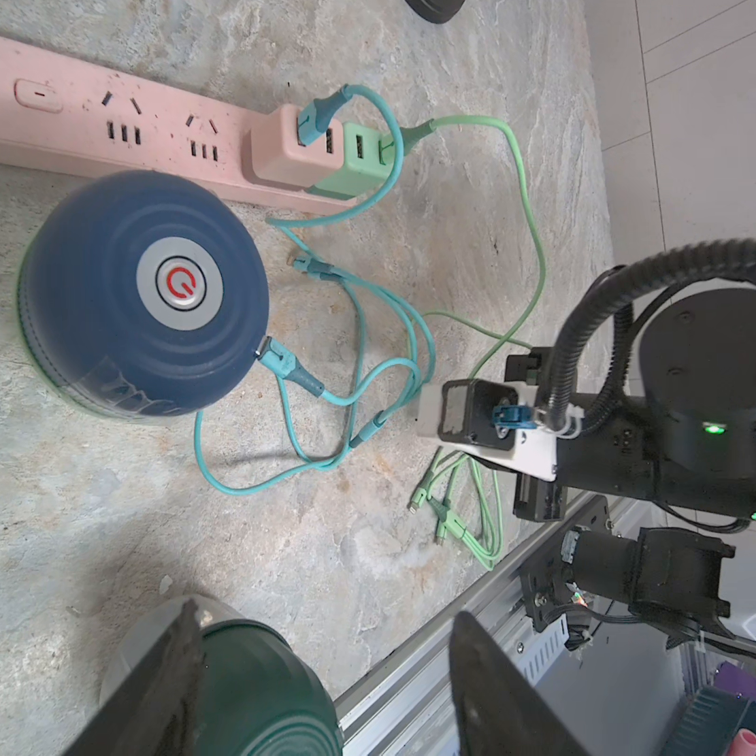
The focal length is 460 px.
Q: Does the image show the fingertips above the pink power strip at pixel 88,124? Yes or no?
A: No.
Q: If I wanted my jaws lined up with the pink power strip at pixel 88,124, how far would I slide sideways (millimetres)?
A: Left by 112 mm.
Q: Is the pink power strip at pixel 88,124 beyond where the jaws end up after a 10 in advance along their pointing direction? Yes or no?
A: No.
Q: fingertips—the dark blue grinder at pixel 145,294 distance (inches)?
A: Roughly 4.1 in.
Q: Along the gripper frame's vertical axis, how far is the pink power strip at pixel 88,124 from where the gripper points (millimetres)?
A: Up by 87 mm.
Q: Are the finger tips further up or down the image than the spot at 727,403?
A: Down.
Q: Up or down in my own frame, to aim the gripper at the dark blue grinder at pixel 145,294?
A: Up.
